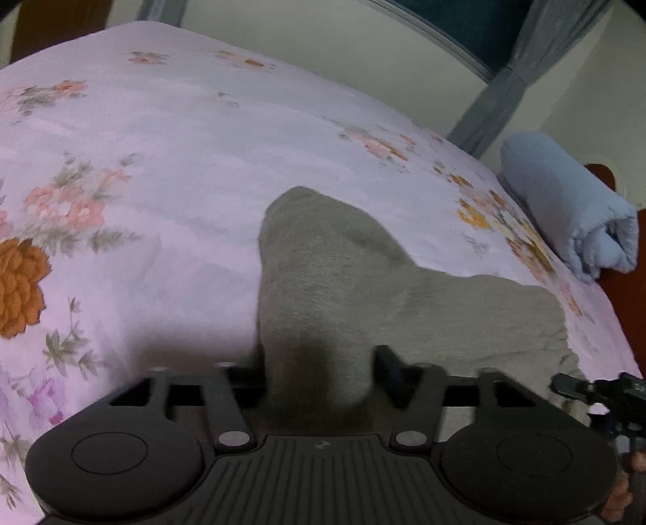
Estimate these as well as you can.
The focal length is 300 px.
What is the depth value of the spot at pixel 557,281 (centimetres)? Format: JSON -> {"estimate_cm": 53.9}
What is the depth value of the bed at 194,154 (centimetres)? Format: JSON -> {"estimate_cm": 24.1}
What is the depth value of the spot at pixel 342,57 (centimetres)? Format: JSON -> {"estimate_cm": 110.8}
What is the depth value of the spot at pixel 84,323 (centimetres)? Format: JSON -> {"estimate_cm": 11.6}
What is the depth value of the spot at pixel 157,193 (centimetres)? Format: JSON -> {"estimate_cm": 19.2}
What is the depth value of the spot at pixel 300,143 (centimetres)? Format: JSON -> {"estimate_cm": 34.1}
